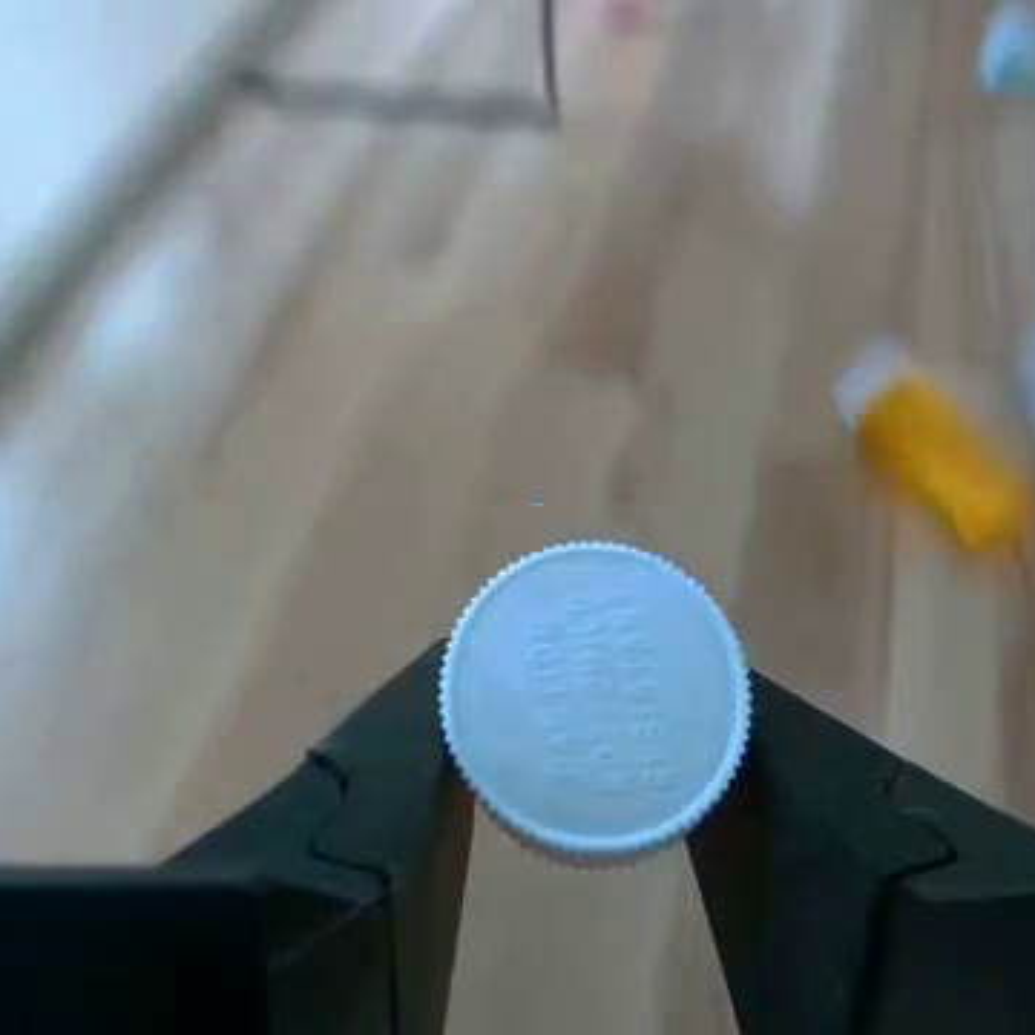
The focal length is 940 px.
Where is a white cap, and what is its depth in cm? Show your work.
Location: (596, 700)
Edges: (483, 586), (708, 812)
Apparent size = sqrt((708 - 483)**2 + (812 - 586)**2) = 319 px
Actual size ~ 2.6 cm
Depth = focal length * actual size / apparent size = 940 * 2.6 / 319 = 7.7 cm
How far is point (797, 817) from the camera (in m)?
0.072
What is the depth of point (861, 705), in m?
0.253
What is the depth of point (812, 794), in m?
0.070
